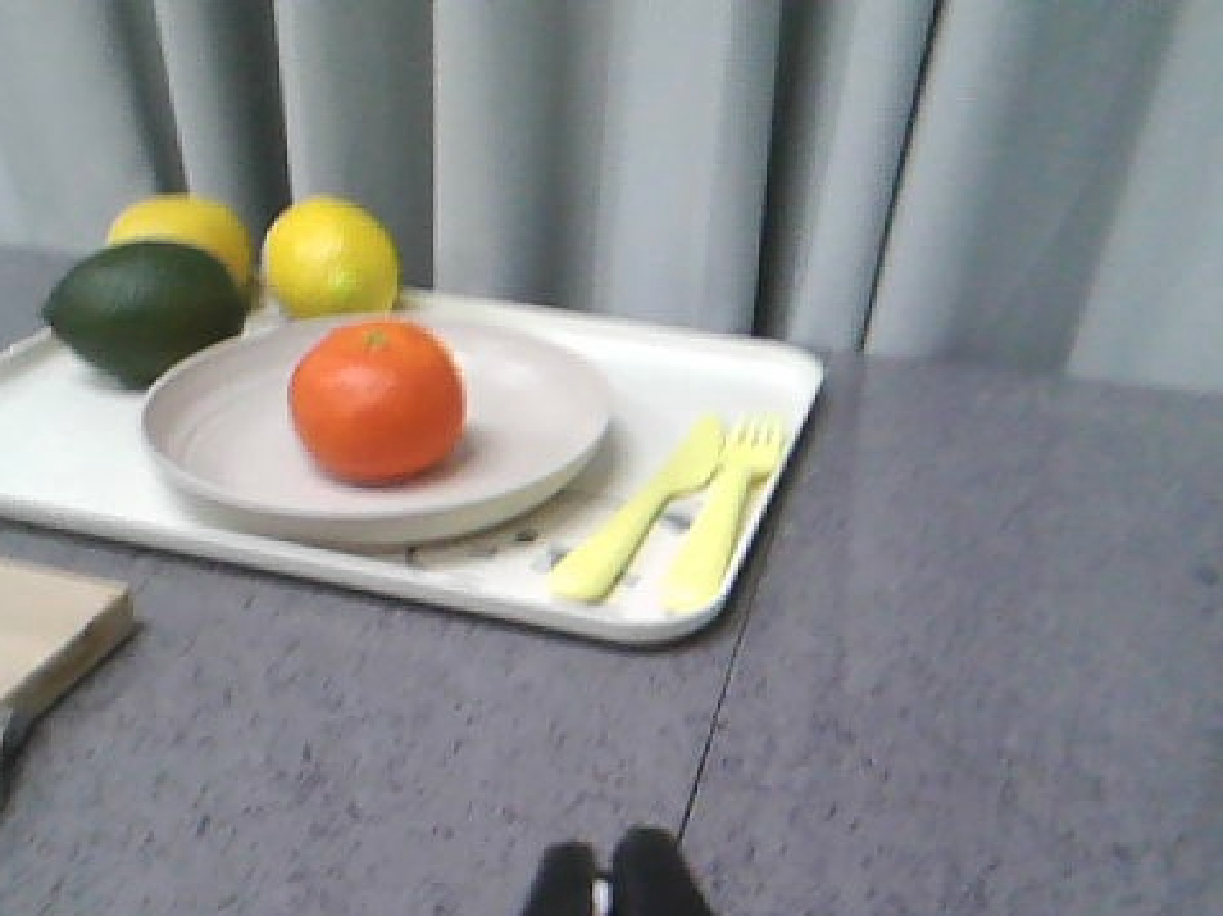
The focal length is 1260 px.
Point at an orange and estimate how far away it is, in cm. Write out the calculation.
Position in the image: (378, 396)
Opposite edges: (291, 401), (462, 401)
Size in pixels = 462 − 291 = 171 px
Real size ≈ 6.8 cm
Distance from the camera = focal length × real size ÷ size in pixels = 1260 × 6.8 ÷ 171 = 50.1 cm
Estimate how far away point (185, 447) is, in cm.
53.5
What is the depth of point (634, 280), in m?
0.706
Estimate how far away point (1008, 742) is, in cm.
40.6
